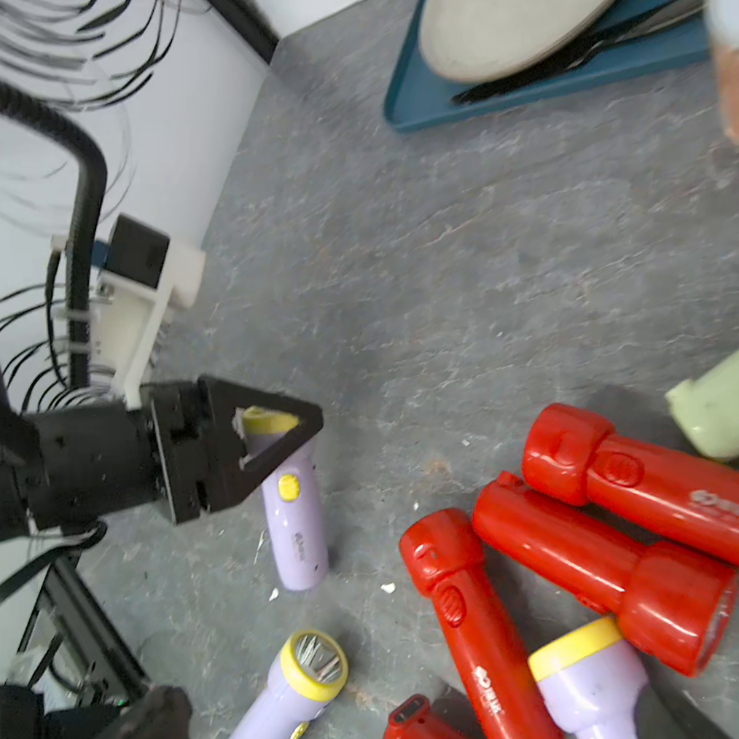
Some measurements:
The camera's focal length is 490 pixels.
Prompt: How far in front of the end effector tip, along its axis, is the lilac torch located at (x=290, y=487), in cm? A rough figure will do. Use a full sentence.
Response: Only counting the approach direction, the lilac torch located at (x=290, y=487) is forward of the fingertip plane by 21 cm.

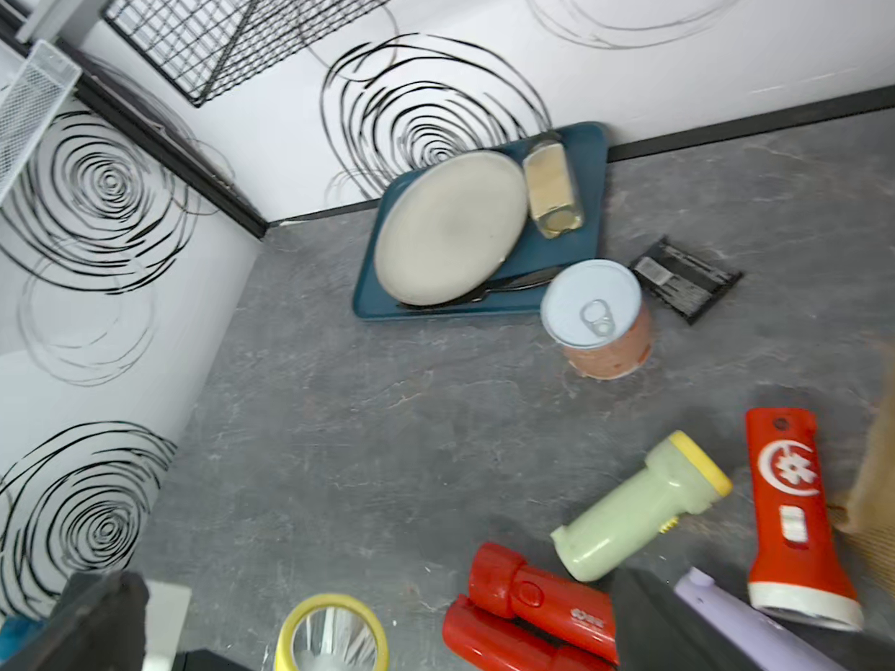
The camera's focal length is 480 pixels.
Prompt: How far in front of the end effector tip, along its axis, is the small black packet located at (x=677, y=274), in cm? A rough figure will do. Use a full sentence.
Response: Only counting the approach direction, the small black packet located at (x=677, y=274) is forward of the fingertip plane by 32 cm.

